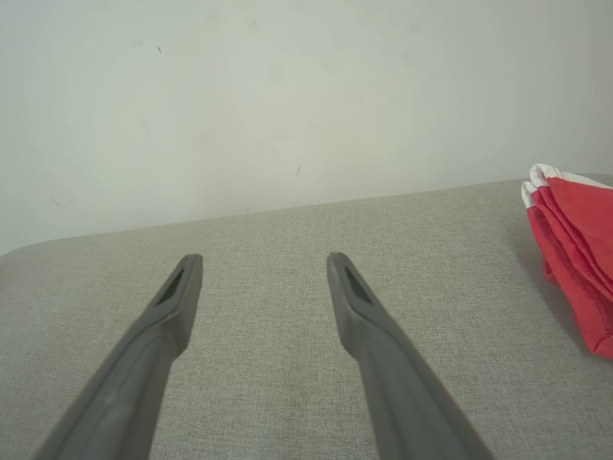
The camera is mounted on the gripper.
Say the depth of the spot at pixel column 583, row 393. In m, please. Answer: Approximately 0.184 meters.
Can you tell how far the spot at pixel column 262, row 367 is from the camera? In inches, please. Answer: I'd say 8.8 inches.
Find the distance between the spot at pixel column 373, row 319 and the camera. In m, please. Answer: 0.081 meters from the camera.
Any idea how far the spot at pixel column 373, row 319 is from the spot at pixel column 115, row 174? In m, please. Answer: approx 0.660 meters
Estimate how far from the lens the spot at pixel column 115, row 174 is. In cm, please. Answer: 58.9 centimeters or so.
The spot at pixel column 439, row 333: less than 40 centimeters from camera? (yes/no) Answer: yes
